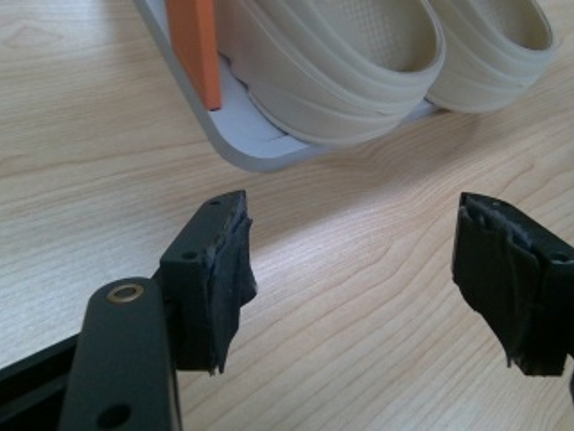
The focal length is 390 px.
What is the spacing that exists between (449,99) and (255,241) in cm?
14.5

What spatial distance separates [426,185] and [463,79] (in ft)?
0.20

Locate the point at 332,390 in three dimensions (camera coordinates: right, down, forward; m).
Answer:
(0.019, 0.071, 0.156)

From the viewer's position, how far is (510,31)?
23.5 cm

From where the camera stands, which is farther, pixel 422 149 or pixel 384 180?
pixel 422 149

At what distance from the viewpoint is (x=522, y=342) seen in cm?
7.4

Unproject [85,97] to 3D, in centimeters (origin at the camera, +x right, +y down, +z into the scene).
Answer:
(-8.5, -5.0, 17.1)

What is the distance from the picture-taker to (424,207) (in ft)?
0.71

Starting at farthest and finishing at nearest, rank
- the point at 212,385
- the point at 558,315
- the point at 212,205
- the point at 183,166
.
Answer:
the point at 183,166 > the point at 212,385 > the point at 212,205 > the point at 558,315

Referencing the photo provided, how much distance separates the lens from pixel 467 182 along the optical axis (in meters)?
0.24

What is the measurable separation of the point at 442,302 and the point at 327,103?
115mm

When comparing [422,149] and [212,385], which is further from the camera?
[422,149]

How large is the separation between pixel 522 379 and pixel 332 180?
14.2 centimetres

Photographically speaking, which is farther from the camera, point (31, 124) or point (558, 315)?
point (31, 124)

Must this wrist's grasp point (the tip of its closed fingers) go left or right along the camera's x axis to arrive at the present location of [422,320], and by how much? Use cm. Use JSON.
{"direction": "right", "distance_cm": 4.8}

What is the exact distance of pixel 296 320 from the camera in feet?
0.54

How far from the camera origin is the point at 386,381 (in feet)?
0.55

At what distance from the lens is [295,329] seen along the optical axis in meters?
0.16

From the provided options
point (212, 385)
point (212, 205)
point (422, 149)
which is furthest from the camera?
point (422, 149)

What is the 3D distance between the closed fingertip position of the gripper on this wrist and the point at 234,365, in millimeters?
76

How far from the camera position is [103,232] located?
0.497 ft

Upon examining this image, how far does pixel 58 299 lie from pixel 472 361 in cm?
18.1

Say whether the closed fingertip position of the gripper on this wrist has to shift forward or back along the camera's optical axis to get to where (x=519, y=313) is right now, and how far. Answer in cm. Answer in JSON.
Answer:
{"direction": "back", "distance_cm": 3.6}

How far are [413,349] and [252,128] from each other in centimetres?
12.7

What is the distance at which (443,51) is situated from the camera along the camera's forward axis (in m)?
0.17

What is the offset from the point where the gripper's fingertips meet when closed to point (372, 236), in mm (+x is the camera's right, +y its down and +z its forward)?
(26, 8, 84)

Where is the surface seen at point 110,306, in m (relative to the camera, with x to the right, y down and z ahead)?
(-0.030, 0.015, 0.068)
